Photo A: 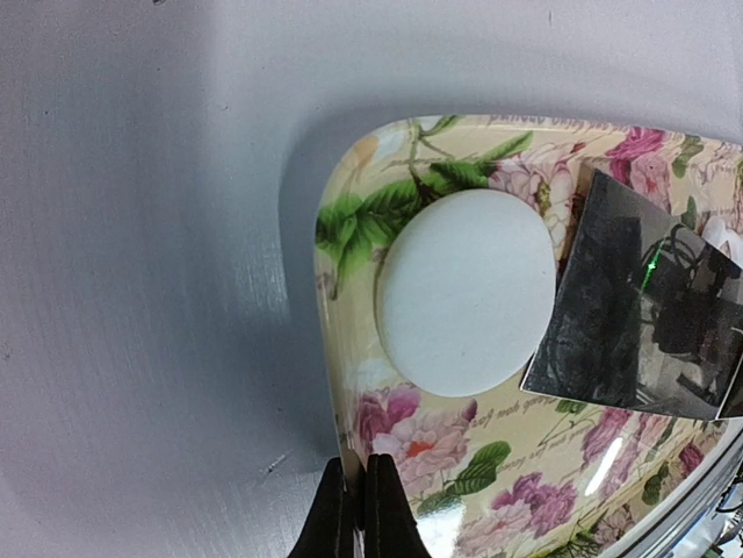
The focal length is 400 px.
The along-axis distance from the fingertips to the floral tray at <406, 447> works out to 9mm.
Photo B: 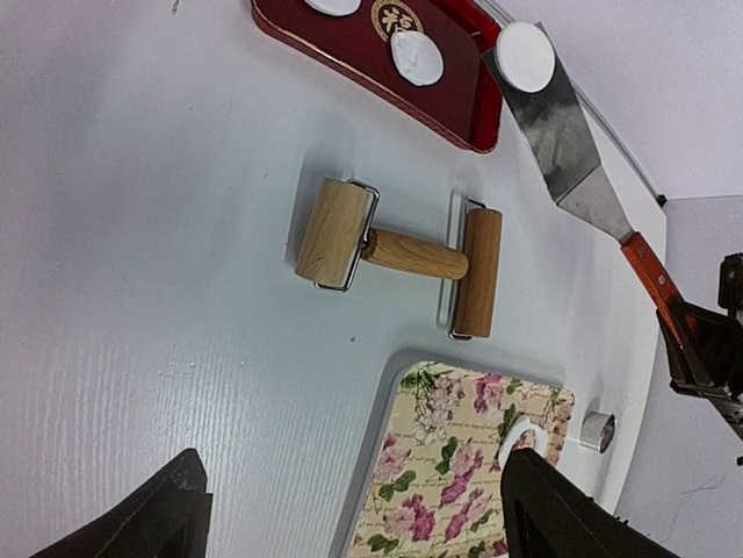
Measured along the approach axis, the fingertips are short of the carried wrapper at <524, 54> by 217mm.
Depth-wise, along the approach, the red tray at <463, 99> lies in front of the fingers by 306mm.
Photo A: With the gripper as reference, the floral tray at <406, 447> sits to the right.
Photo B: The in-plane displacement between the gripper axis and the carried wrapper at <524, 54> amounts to 114mm to the right and 125mm up.
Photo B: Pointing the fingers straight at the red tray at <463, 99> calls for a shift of 92mm to the right and 88mm up.
